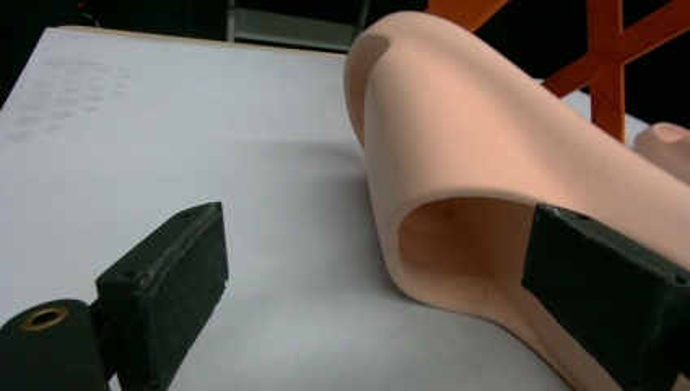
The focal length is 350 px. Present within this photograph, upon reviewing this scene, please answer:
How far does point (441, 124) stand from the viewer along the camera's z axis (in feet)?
0.44

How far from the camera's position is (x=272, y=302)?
0.15 meters

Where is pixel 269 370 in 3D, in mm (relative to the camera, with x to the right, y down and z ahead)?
(-28, 64, 129)

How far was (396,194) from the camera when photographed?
0.429ft

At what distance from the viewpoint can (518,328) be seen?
16.2 centimetres

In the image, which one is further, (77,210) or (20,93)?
(20,93)

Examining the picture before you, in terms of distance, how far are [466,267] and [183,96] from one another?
247 millimetres

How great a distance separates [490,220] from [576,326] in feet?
0.35

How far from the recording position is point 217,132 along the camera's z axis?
0.826ft

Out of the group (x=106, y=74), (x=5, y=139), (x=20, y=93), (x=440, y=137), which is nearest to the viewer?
(x=440, y=137)

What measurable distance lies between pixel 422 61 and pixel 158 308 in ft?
0.47

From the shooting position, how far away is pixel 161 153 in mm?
216

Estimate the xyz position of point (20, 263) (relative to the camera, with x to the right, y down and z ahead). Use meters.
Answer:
(-0.129, 0.027, 0.139)

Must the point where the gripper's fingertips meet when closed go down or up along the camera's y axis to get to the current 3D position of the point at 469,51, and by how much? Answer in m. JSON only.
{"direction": "up", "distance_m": 0.072}

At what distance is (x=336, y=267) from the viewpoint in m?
0.17

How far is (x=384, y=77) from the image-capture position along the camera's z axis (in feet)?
0.54

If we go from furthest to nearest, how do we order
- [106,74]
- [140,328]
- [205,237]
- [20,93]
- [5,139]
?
[106,74] → [20,93] → [5,139] → [205,237] → [140,328]

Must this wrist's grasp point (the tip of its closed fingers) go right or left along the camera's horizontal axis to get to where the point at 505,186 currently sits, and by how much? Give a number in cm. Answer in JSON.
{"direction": "right", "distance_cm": 4.4}

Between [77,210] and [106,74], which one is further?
[106,74]

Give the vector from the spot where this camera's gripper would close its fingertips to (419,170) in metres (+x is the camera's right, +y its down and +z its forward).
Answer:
(0.017, -0.017, 0.015)

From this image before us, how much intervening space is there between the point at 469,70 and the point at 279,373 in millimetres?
144

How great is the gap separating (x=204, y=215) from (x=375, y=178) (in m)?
0.08

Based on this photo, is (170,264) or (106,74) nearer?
(170,264)

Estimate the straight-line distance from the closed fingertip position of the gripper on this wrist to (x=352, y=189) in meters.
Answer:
0.12

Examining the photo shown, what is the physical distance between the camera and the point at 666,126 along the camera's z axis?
1.326ft

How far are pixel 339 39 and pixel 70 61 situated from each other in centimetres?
205.8

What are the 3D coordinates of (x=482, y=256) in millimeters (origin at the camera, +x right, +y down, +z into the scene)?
(73, 32, 188)
